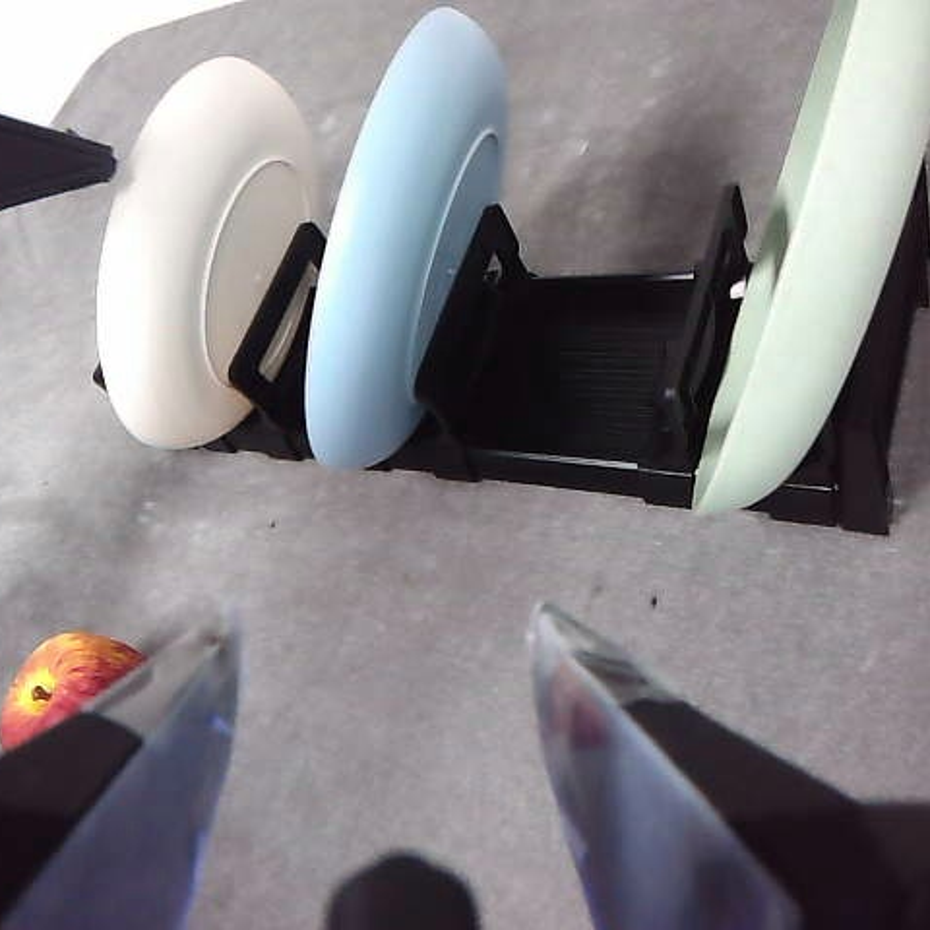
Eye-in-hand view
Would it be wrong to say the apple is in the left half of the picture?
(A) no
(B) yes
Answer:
(A) no
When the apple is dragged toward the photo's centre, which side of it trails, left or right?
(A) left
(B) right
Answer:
(A) left
